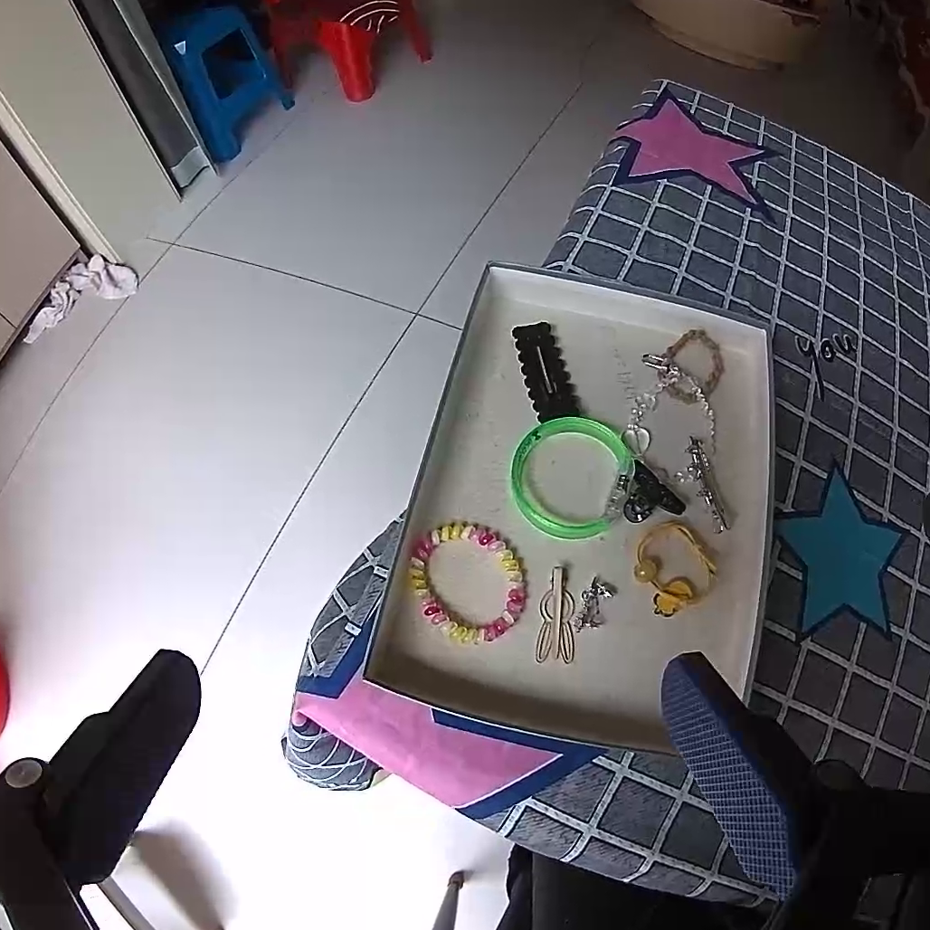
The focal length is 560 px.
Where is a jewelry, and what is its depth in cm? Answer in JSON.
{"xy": [457, 532], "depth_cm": 33.3}
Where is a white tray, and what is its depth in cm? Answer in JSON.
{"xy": [607, 696], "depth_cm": 29.6}
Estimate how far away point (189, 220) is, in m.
1.295
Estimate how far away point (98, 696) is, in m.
0.894
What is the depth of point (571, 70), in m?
1.406
